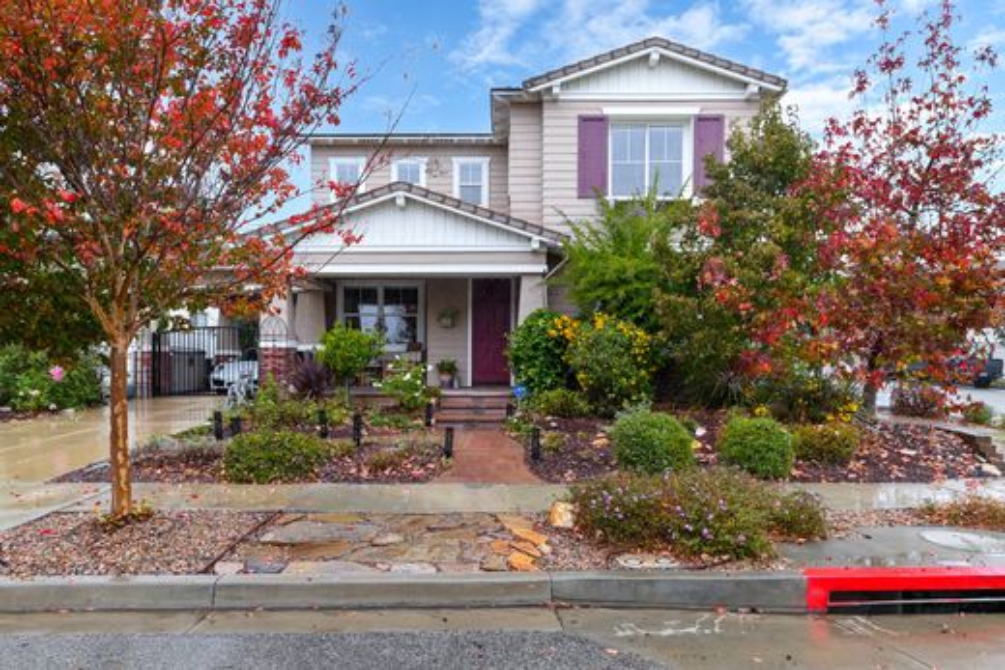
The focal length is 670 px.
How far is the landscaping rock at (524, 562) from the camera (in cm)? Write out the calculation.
Endpoints: (506, 561), (536, 562)
True size ~ 22.4 cm
Apparent size = sqrt((536 - 506)**2 + (562 - 561)**2) = 30 px
Distance from the camera = focal length * true size / apparent size = 670 * 22.4 / 30 = 500.3 cm
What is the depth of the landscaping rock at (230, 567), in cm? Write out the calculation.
Endpoints: (213, 568), (244, 567)
True size ~ 22.6 cm
Apparent size = sqrt((244 - 213)**2 + (568 - 567)**2) = 31 px
Distance from the camera = focal length * true size / apparent size = 670 * 22.6 / 31 = 488.5 cm
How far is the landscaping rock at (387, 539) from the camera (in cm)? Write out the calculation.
Endpoints: (370, 540), (404, 537)
True size ~ 28.1 cm
Apparent size = sqrt((404 - 370)**2 + (540 - 537)**2) = 34 px
Distance from the camera = focal length * true size / apparent size = 670 * 28.1 / 34 = 553.7 cm
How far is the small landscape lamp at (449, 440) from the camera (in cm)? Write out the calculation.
Endpoints: (449, 426), (447, 458)
True size ~ 41.7 cm
Apparent size = sqrt((449 - 447)**2 + (458 - 426)**2) = 32 px
Distance from the camera = focal length * true size / apparent size = 670 * 41.7 / 32 = 873.1 cm
